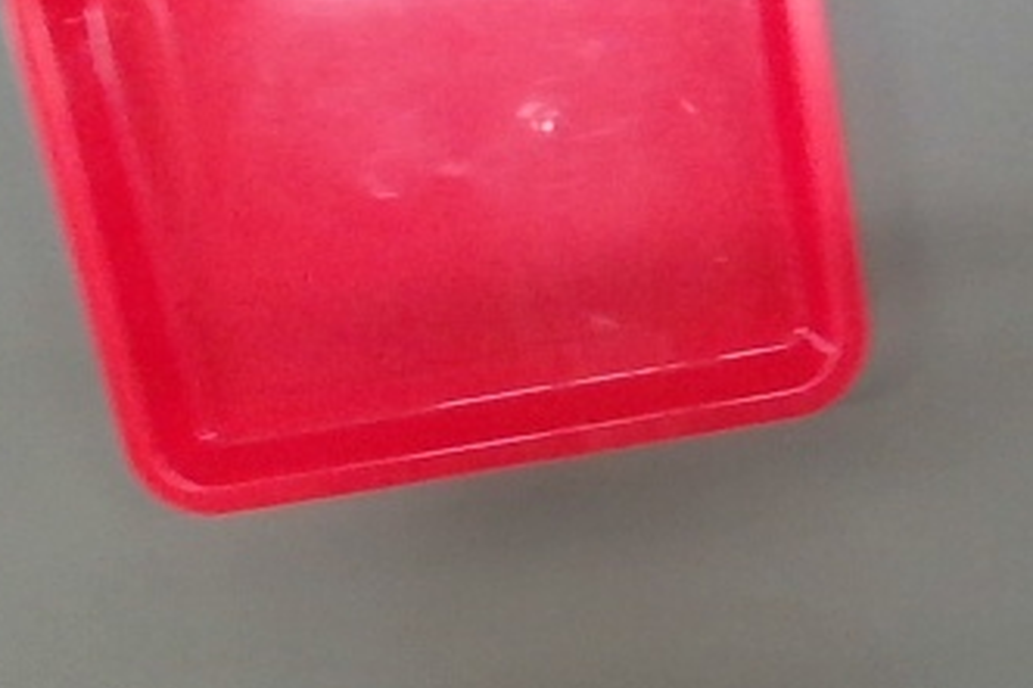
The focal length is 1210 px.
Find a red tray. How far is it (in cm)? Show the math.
Position in the image: (449, 154)
Edges: (64, 221), (834, 91)
Size in pixels = √((834 - 64)² + (221 - 91)²) = 781 px
Physical size ≈ 33.4 cm
Distance from the camera = focal length · physical size / size in pixels = 1210 · 33.4 / 781 = 51.7 cm
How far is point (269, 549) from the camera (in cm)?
57.5
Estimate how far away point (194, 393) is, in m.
0.558
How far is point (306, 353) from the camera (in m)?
0.554
